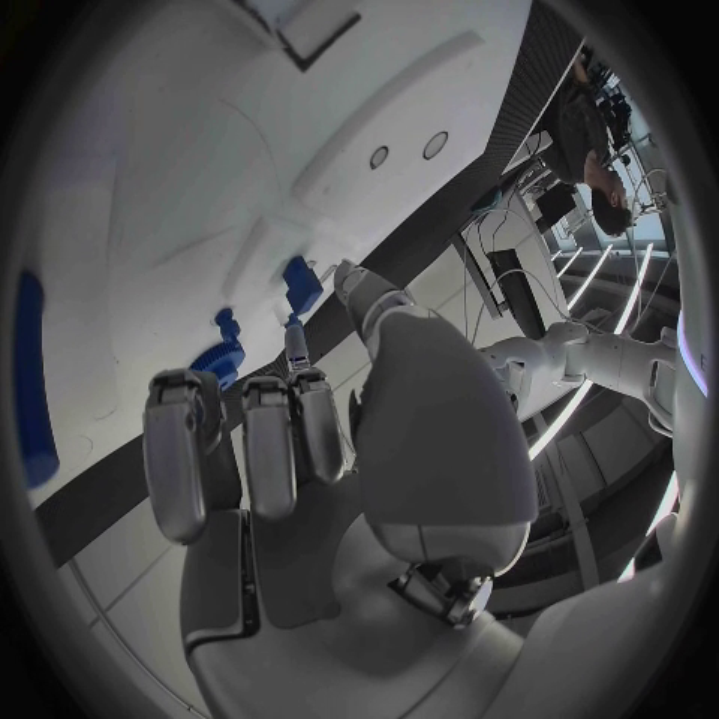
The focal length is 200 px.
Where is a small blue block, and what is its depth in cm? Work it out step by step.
Location: (303, 285)
Opposite edges: (288, 290), (315, 277)
Apparent size = sqrt((315 - 288)^2 + (290 - 277)^2) = 30 px
Actual size: about 2.0 cm
Depth = focal length * actual size / apparent size = 200 * 2.0 / 30 = 13.3 cm
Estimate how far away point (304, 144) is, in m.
0.064
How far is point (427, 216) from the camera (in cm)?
27.4
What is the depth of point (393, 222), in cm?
18.6
